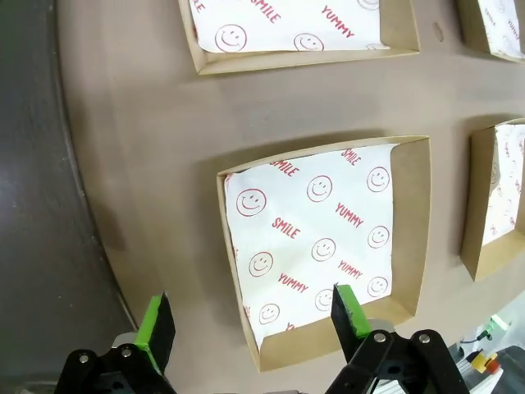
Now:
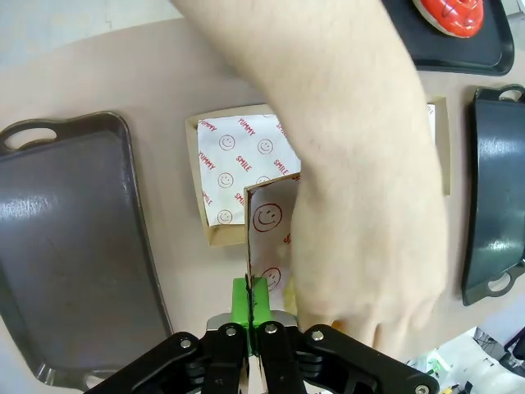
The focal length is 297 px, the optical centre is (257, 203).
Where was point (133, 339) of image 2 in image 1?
[65, 326]
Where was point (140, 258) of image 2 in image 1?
[55, 147]
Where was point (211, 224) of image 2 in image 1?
[201, 54]
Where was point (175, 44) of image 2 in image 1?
out of view
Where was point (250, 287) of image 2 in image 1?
on the gripper
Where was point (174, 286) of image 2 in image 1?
[126, 206]
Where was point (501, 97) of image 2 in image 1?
out of view
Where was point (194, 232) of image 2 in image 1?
[164, 76]
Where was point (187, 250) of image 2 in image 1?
[150, 118]
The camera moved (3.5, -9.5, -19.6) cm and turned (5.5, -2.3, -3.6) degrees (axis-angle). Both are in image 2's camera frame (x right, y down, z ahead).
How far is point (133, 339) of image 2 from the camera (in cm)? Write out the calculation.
Match in image 1: (65, 326)
Lens distortion: too large to triangulate
Depth by eye ≈ 36.6 cm
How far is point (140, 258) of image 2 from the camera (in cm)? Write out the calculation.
Match in image 1: (55, 147)
Lens distortion: too large to triangulate
Depth by eye ≈ 34.6 cm
